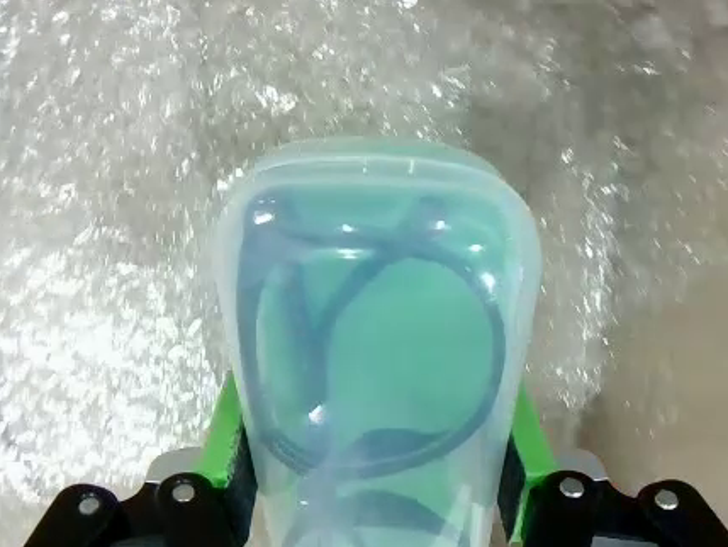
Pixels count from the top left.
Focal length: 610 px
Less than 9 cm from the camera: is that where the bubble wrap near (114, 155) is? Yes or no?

No

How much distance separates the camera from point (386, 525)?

Around 12.2 cm

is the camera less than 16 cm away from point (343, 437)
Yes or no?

Yes

